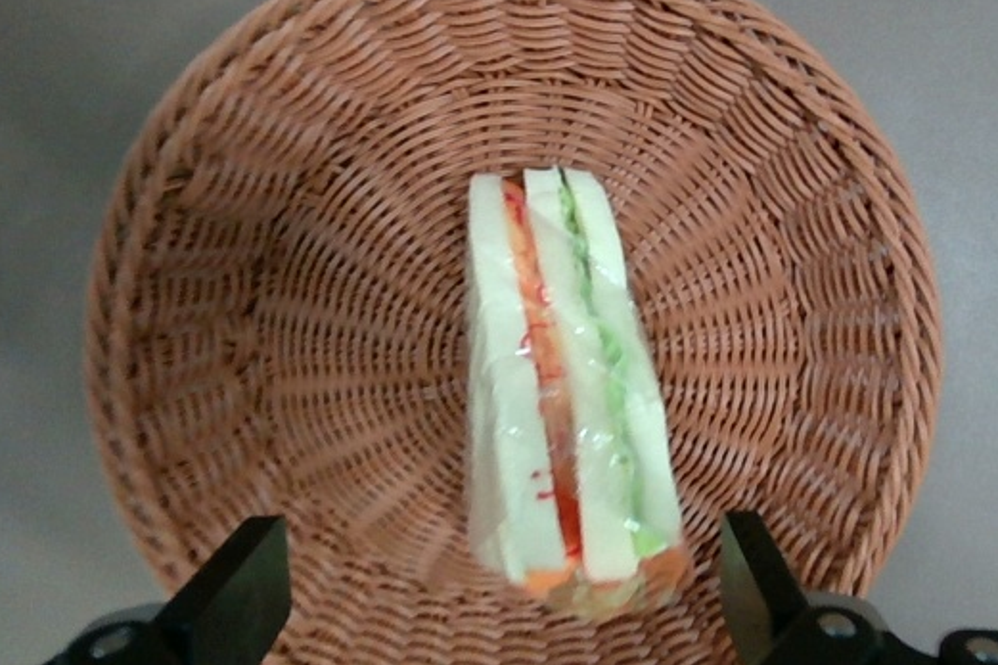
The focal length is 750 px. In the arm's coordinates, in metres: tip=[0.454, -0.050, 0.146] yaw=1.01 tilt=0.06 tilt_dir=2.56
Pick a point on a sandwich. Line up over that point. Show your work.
Sandwich: at (564, 388)
Where the gripper would land: (548, 478)
Offset right in the image: about 0.003 m
Offset up in the image: about 0.018 m
Image right, in the arm's axes = (cos(yaw), sin(yaw)) = (cos(1.01), sin(1.01)) = (0.532, 0.847)
Image up, in the arm's axes = (-sin(yaw), cos(yaw)) = (-0.847, 0.532)
Move = offset right * image right + offset up * image up = 0.003 * (0.532, 0.847) + 0.018 * (-0.847, 0.532) = (-0.014, 0.012) m
Goal = tip + move = (0.454, -0.050) + (-0.014, 0.012) = (0.440, -0.038) m
Distance to move = sqrt((-0.014)^2 + 0.012^2) = 0.018 m
Lined up already (within 0.02 m)? 0.018 < 0.02, so yes
